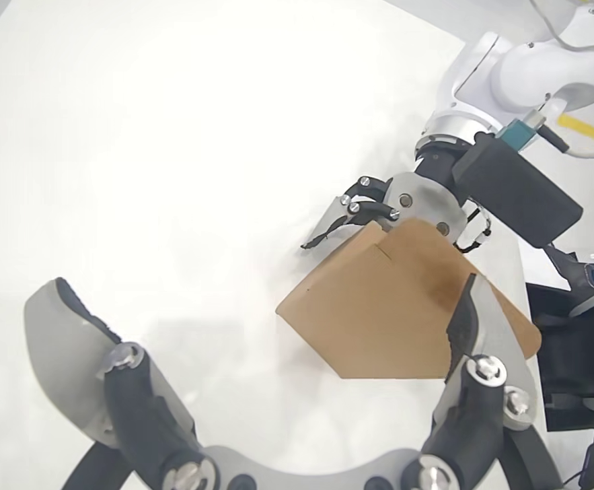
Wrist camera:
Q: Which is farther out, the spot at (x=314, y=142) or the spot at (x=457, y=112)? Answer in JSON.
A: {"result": "spot at (x=314, y=142)"}
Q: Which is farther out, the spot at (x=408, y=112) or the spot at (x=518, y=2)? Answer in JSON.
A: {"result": "spot at (x=518, y=2)"}
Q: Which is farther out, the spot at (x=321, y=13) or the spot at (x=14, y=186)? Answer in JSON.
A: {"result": "spot at (x=321, y=13)"}
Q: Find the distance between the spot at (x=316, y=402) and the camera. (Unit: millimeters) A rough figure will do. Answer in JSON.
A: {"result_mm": 253}
